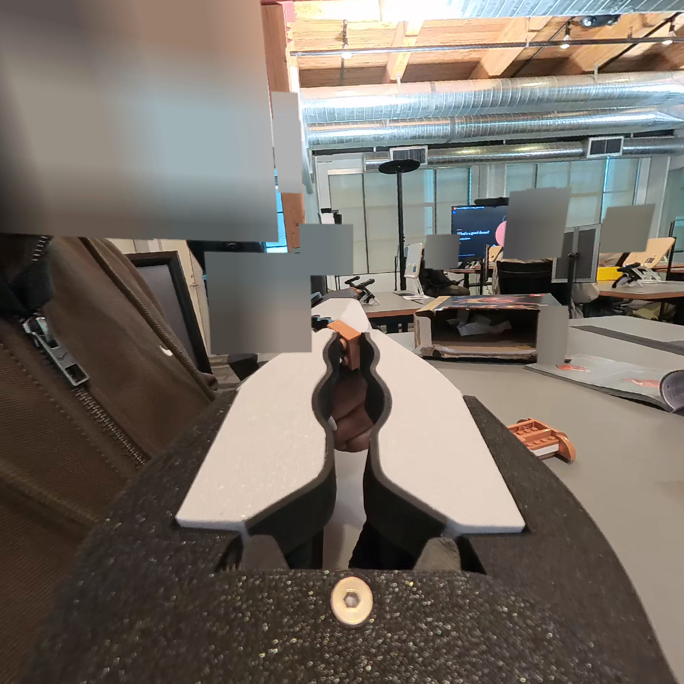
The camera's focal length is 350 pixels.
The partly built orange-brown lego assembly at 538,438 sits 0.296 metres from the camera.
Measured from the camera, the opened cardboard box at 476,325 is 0.767 metres away.
In this image, the depth of the orange-brown lego brick at 348,347 is roughly 0.141 metres.
In terms of distance to the camera, between the spot at 410,104 and the spot at 449,389 the larger belongs to the spot at 410,104.
